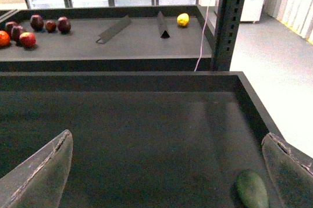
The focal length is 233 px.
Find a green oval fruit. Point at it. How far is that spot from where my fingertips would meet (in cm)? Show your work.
Where the fingertips would meet: at (166, 140), depth ~ 10.0 cm
Green oval fruit: at (252, 193), depth ~ 44.1 cm
Ahead = object depth - fingertip depth = 44.1 - 10.0 = 34.1 cm
Right of the fingertips ~ 19.2 cm
Down from the fingertips ~ 17.9 cm
Distance = sqrt(ahead**2 + right**2 + down**2) = sqrt(34.1**2 + 19.2**2 + 17.9**2) = 43.0 cm
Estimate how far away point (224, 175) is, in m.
0.522
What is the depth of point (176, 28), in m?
1.290
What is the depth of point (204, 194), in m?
0.484
